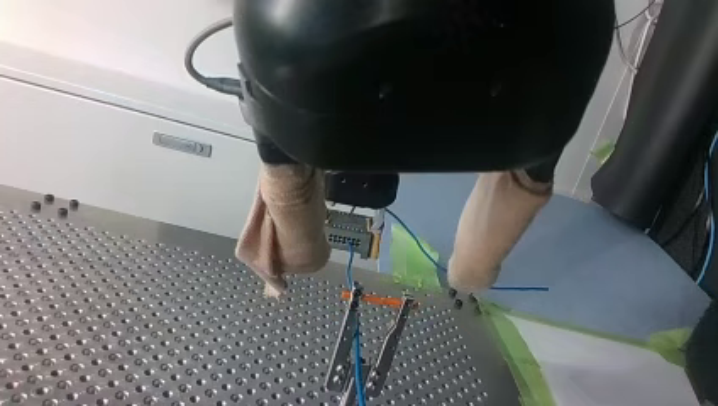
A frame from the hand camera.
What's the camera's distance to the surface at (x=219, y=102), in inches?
~46.1 in.
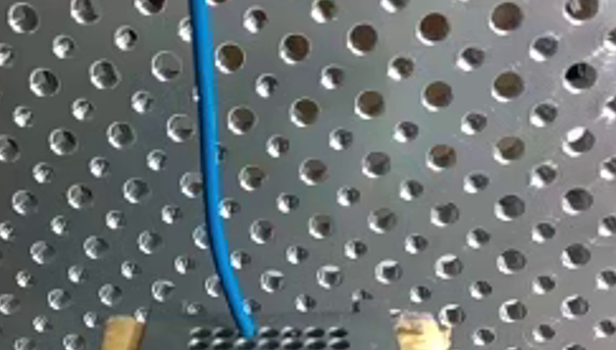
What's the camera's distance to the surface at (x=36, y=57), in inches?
~9.4 in.
